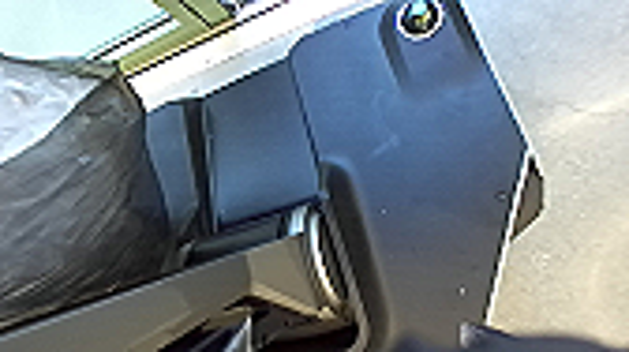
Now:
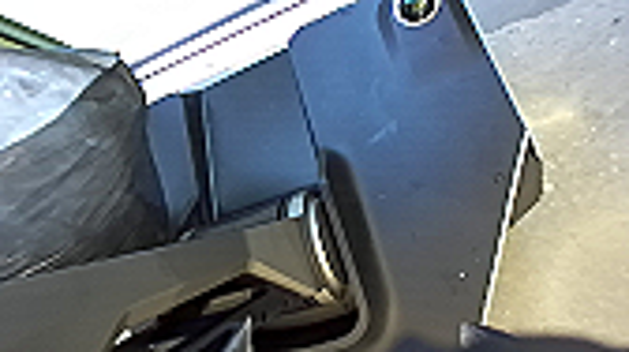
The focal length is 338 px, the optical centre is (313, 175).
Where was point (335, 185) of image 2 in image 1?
[335, 198]
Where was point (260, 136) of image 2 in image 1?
[260, 146]
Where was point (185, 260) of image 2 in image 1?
[187, 289]
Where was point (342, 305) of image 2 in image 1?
[342, 319]
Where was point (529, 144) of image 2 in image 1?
[531, 166]
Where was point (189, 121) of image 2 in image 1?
[189, 129]
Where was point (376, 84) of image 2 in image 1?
[378, 97]
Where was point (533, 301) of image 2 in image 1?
[531, 312]
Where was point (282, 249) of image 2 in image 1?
[283, 267]
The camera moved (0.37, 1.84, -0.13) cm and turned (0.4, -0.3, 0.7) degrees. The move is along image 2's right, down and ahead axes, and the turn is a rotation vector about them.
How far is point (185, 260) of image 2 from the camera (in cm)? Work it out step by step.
Match in image 1: (187, 289)
Lens distortion: small
Without the rotation = (187, 289) rotated by (-0.4, 0.3, -0.7) degrees = (190, 293)
Parallax in y = 293 - 260 = 33 px
Pixels from centre = 293 - 175 = 118 px
Depth = (focal length × move down - pixels from centre × move ahead) / parallax = (338 × 1.84 - 118 × (-0.13)) / 33 = (621.92 - (-15.34)) / 33 = 637.26 / 33 = 19.3 cm
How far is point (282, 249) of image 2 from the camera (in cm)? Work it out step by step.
Match in image 1: (283, 267)
Lens distortion: small
Without the rotation = (283, 267) rotated by (-0.4, 0.3, -0.7) degrees = (286, 270)
Parallax in y = 270 - 249 = 21 px
Pixels from centre = 270 - 175 = 95 px
Depth = (focal length × move down - pixels from centre × move ahead) / parallax = (338 × 1.84 - 95 × (-0.13)) / 21 = (621.92 - (-12.35)) / 21 = 634.27 / 21 = 30.2 cm
